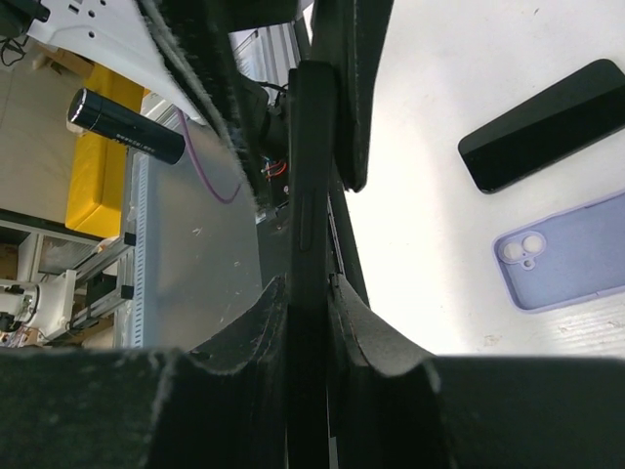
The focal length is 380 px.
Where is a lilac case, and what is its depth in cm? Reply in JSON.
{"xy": [564, 259], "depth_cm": 32.1}
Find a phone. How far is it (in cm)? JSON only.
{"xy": [578, 111], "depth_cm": 33.9}
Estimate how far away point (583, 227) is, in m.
0.319
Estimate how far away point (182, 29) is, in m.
0.109
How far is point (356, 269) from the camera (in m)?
0.457
